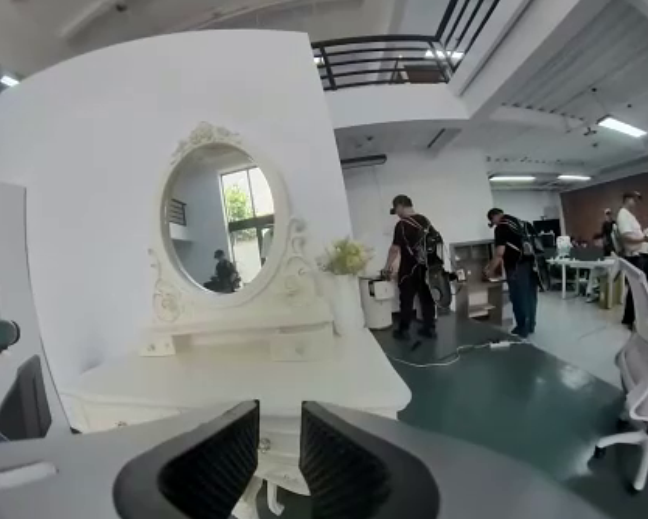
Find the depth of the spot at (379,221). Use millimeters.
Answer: approx. 3422 mm
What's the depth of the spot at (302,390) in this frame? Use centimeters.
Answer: approx. 42.1 cm
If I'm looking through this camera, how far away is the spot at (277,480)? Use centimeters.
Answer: approx. 36.5 cm
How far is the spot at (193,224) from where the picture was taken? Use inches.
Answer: approx. 32.3 in
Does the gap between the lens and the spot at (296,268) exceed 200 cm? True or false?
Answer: false
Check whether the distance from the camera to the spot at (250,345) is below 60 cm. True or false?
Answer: false
